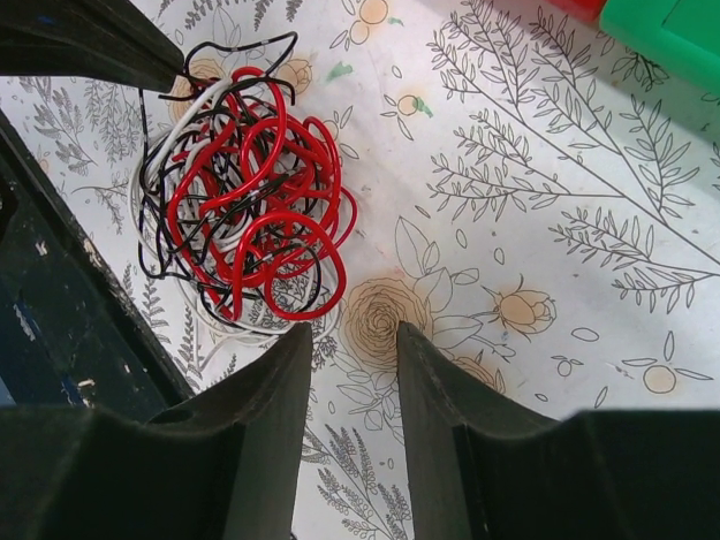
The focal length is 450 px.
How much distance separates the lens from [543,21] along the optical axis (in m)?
0.157

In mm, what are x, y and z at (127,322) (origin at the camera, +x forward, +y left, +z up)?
(270, 140, -32)

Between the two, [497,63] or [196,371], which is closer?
[497,63]

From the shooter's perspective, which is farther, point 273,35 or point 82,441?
point 273,35

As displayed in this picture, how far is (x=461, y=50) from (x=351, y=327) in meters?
0.118

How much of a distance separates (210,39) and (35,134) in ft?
0.509

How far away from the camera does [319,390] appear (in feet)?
0.667

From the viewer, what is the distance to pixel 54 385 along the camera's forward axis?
294 millimetres

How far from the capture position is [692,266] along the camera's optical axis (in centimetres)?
14.1

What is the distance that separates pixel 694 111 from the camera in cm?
13.9

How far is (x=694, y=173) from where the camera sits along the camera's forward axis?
14.0 cm

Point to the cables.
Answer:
(243, 206)

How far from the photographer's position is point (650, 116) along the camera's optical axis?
0.144 metres

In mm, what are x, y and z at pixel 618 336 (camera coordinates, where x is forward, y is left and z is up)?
(151, -86, -22)

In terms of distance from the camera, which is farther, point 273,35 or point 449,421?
point 273,35

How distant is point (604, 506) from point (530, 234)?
141 mm

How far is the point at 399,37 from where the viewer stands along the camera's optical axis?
180mm

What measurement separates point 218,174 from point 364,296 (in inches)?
3.02
